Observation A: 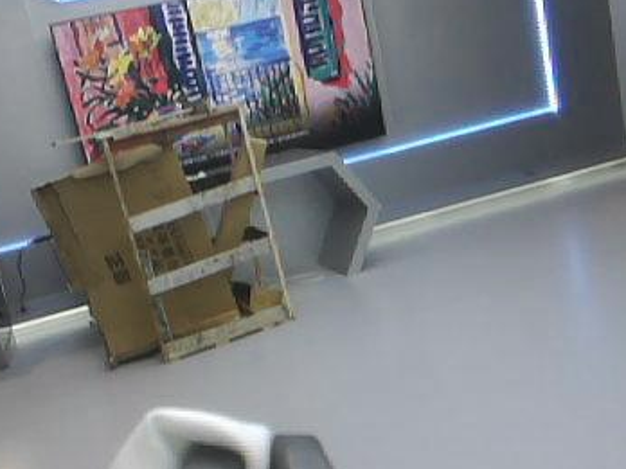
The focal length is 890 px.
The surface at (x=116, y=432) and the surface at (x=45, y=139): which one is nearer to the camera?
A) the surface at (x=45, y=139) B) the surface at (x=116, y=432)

B

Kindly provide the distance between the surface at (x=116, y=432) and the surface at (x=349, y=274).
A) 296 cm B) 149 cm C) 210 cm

C

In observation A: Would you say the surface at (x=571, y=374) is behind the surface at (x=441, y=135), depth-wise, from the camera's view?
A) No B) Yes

A

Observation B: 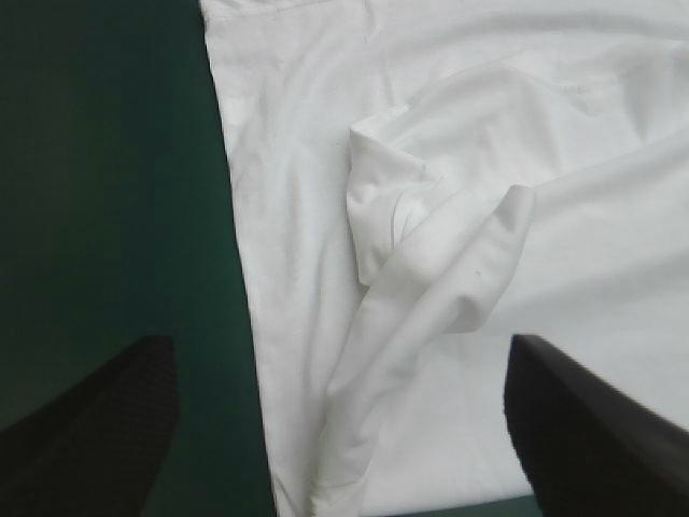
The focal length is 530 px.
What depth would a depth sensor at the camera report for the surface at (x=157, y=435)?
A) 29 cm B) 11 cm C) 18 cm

B

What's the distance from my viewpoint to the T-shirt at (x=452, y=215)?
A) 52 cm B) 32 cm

B

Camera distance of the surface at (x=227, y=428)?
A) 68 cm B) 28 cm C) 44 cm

B

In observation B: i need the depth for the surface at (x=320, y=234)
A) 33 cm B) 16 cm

A

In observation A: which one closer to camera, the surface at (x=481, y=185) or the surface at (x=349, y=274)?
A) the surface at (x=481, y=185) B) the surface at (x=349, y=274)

B

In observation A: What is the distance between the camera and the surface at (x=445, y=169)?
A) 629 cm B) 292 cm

A

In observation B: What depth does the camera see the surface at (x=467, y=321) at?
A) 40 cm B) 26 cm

B

